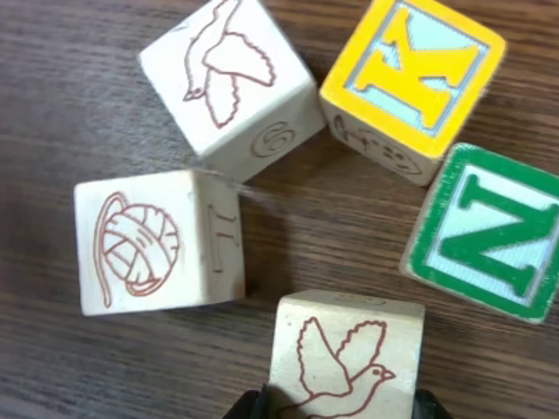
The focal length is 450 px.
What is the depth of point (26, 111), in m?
0.135
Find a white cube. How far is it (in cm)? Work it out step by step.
Pixel: (158, 220)
Edge pixels: (77, 248), (240, 233)
Size in pixels = √((240 − 77)² + (248 − 233)²) = 164 px
Real size ≈ 3.8 cm
Distance = focal length × real size ÷ size in pixels = 450 × 3.8 ÷ 164 = 10.4 cm
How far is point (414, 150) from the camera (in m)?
0.093
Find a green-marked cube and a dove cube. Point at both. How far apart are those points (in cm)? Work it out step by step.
Green-marked cube: pixel (502, 215), depth ≈ 9.0 cm
Dove cube: pixel (226, 71), depth ≈ 9.7 cm
Difference in the image plane ≈ 6.6 cm
Depth difference = 9.7 − 9.0 = 0.7 cm
Straight-line distance = √(difference in the image plane² + depth difference²) = √(6.6² + 0.7²) = 6.6 cm
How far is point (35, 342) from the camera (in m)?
0.131
